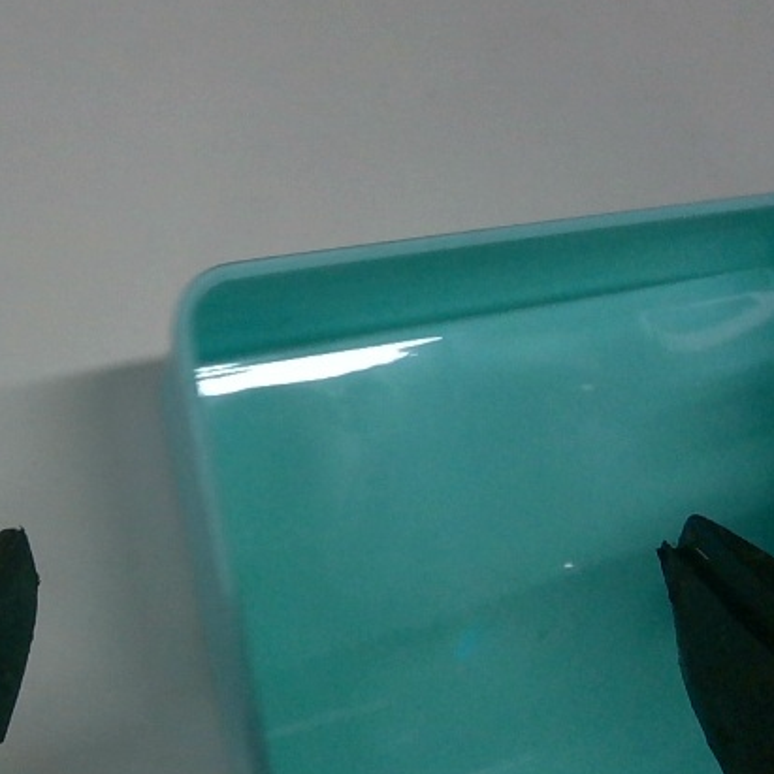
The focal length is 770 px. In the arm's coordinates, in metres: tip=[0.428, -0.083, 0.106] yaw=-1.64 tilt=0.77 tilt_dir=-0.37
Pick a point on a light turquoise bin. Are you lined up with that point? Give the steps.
Light turquoise bin: pixel (447, 439)
Where the gripper would land if it went straight down: (180, 554)
Gap right in the image ≈ 0.103 m
Gap up in the image ≈ 0.040 m
Image right, in the arm's axes = (cos(yaw), sin(yaw)) = (cos(-1.64), sin(-1.64)) = (-0.069, -0.998)
Image up, in the arm's axes = (-sin(yaw), cos(yaw)) = (0.998, -0.069)
Move = gap right × image right + gap up × image up = 0.103 × (-0.069, -0.998) + 0.040 × (0.998, -0.069) = (0.033, -0.106) m
Target = tip + move = (0.428, -0.083) + (0.033, -0.106) = (0.461, -0.189) m
Distance to move = √(0.033² + (-0.106)²) = 0.111 m
Lined up (within 0.02 m)? 0.111 ≥ 0.02, so no
